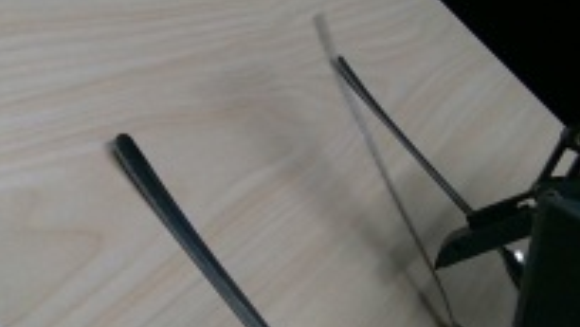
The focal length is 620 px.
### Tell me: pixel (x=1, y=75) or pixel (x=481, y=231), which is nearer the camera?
Pixel (x=1, y=75)

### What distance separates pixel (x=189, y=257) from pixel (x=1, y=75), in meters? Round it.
0.09 m

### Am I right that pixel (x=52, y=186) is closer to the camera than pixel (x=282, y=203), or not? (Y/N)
Y

